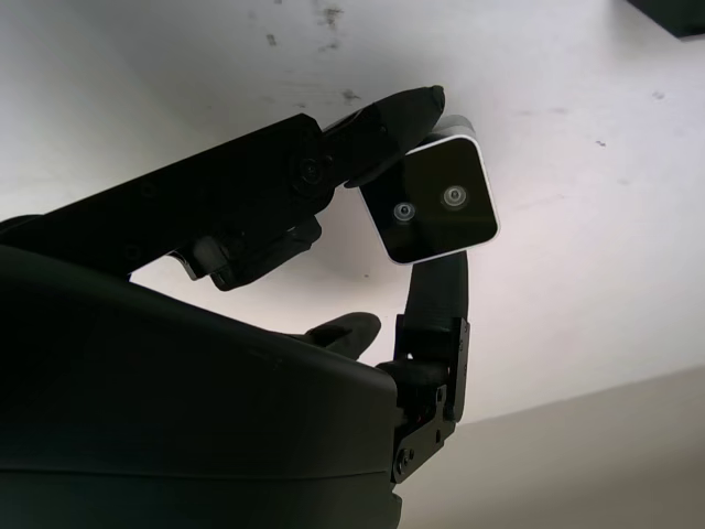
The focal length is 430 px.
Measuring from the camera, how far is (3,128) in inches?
6.33

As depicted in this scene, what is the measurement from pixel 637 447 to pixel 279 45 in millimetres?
653

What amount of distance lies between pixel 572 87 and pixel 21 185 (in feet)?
0.785

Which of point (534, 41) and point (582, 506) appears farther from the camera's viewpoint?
point (582, 506)

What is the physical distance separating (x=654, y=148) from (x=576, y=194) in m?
0.043

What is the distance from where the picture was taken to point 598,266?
309mm

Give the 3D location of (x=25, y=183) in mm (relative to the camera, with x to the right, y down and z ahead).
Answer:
(-141, -34, 180)

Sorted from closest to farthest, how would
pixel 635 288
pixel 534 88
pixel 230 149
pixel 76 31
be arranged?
1. pixel 230 149
2. pixel 76 31
3. pixel 534 88
4. pixel 635 288

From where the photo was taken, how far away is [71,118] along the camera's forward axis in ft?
0.530

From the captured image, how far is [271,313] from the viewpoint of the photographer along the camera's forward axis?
296 millimetres

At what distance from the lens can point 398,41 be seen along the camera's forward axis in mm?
158

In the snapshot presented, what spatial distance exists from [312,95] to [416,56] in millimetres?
43

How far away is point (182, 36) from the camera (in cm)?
14.6

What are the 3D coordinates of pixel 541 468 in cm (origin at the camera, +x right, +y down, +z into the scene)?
(23.8, 27.0, 57.0)

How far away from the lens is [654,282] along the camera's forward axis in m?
0.341

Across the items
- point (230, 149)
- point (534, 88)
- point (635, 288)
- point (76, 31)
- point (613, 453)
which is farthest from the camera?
point (613, 453)

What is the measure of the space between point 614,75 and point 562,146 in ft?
0.124

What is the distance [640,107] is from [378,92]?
12.7 cm

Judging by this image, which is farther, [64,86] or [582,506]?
[582,506]

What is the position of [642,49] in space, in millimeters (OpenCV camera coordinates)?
(115, -89, 176)

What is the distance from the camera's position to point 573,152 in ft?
0.715

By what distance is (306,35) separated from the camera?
152 millimetres

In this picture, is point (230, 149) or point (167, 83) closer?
point (230, 149)
